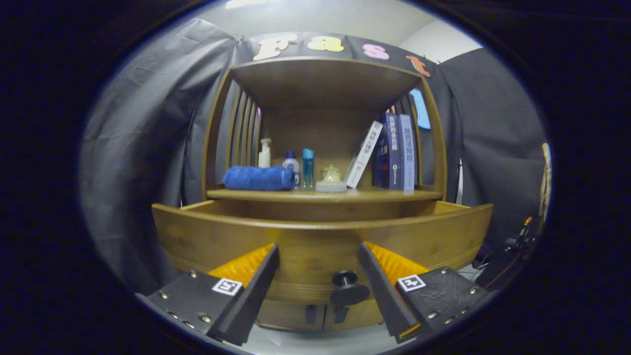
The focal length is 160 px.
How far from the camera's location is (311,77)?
0.380m

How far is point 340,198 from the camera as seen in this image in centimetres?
29.7

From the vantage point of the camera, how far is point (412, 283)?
0.061 metres

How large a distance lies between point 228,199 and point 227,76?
14.36 inches

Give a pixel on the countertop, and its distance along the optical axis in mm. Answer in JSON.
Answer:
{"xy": [325, 195], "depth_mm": 315}

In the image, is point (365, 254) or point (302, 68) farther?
point (302, 68)

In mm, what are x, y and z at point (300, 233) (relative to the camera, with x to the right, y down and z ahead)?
(-18, 54, 148)

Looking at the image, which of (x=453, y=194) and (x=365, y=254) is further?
(x=453, y=194)

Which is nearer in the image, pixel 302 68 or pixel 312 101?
pixel 302 68

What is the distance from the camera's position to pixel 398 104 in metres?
0.481

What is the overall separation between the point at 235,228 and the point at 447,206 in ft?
1.237

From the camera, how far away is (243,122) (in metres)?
0.465

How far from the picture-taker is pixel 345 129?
0.646 meters

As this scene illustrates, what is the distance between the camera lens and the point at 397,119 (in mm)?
422

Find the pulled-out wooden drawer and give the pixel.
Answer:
[207,236]

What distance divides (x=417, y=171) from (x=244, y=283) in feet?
1.597

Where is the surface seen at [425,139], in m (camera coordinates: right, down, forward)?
(0.584, -0.283, 0.714)

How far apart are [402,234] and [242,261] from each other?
15.8 centimetres

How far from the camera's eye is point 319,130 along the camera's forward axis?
0.642m
